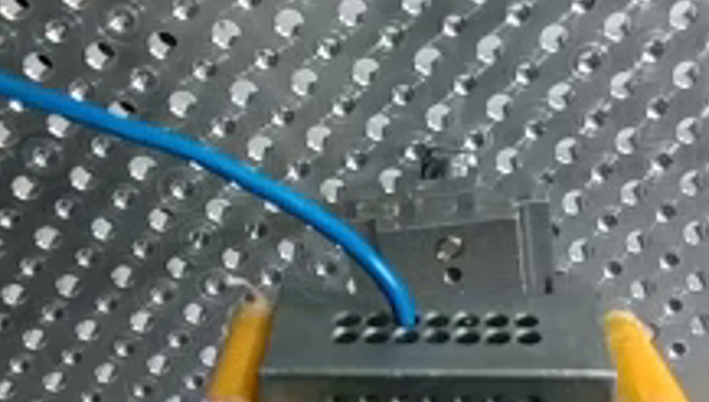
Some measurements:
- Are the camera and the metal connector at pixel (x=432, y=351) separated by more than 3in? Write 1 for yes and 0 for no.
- 1
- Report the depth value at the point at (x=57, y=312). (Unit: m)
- 0.368m
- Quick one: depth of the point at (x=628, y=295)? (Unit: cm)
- 35.0cm
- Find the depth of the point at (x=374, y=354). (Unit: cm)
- 12.3cm
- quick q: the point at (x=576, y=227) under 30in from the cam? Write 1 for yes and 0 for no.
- 1
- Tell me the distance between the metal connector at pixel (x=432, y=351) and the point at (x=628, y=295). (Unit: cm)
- 24.5cm
